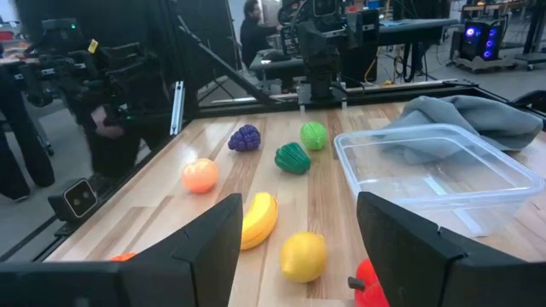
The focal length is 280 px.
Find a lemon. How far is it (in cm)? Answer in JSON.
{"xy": [304, 251], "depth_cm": 25.0}
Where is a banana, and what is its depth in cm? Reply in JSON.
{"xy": [260, 217], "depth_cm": 31.3}
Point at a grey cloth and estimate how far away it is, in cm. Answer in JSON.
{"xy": [507, 127], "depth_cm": 41.0}
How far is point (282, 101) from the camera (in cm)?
75.0
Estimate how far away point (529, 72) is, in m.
3.566
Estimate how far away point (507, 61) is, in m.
3.884
